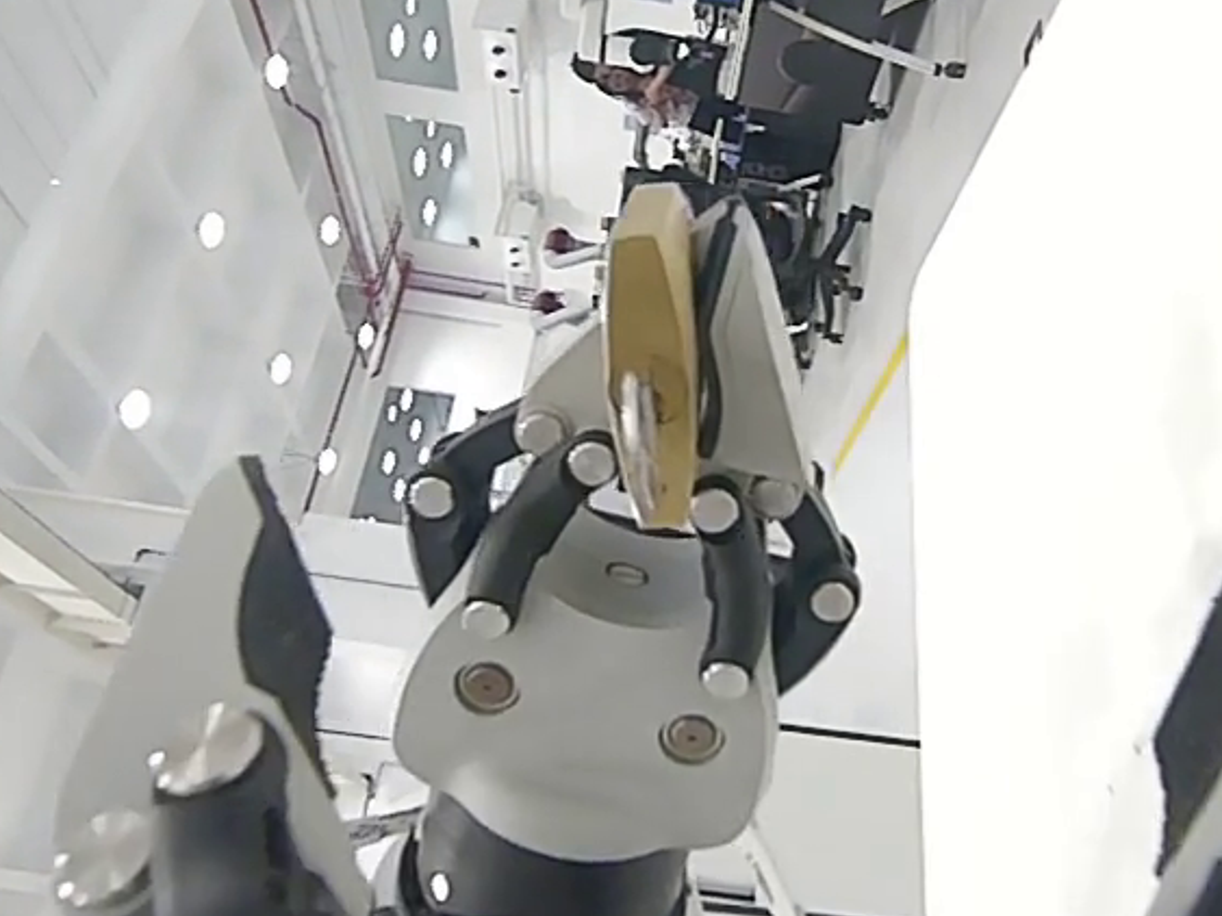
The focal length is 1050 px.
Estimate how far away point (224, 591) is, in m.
0.100
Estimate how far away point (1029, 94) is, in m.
0.497
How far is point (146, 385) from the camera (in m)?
4.472
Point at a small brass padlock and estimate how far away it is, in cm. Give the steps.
Location: (652, 339)
Opposite edges: (652, 185), (652, 526)
Span in pixels = 526 - 185 = 341 px
Real span ≈ 5.5 cm
Distance = focal length · real span / span in pixels = 1050 · 5.5 / 341 = 16.9 cm
